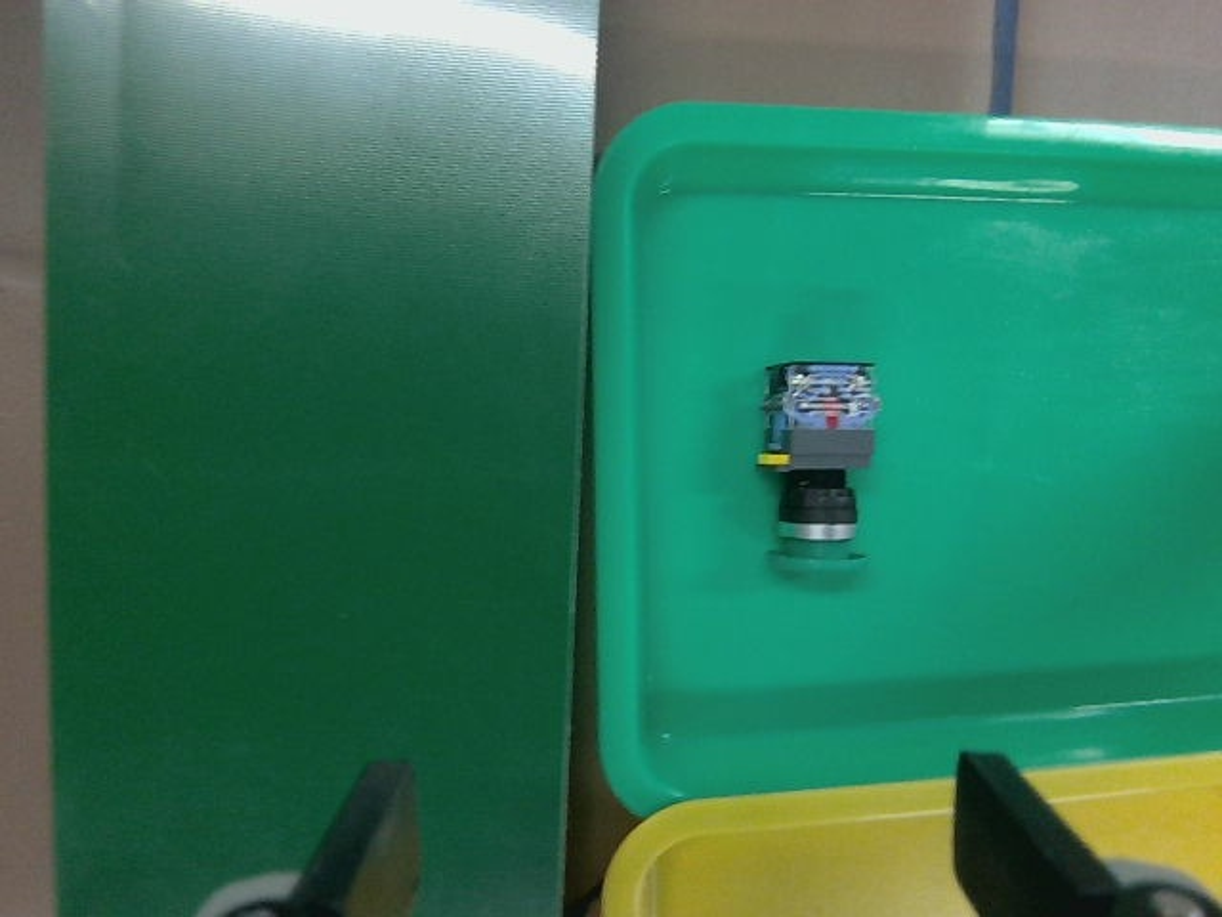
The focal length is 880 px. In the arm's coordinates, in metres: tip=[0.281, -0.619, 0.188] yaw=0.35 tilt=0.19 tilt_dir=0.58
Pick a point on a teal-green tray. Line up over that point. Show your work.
Teal-green tray: pixel (1020, 268)
Where the gripper would land: (588, 629)
Error right in the image ≈ 0.189 m
Error up in the image ≈ 0.123 m
Image right, in the arm's axes = (cos(yaw), sin(yaw)) = (cos(0.35), sin(0.35)) = (0.939, 0.343)
Image up, in the arm's axes = (-sin(yaw), cos(yaw)) = (-0.343, 0.939)
Move = error right * image right + error up * image up = 0.189 * (0.939, 0.343) + 0.123 * (-0.343, 0.939) = (0.135, 0.180) m
Goal = tip + move = (0.281, -0.619) + (0.135, 0.180) = (0.416, -0.439) m
Length of the move = sqrt(0.135^2 + 0.180^2) = 0.225 m
Lined up to begin with (within 0.02 m)? 0.225 >= 0.02, so no
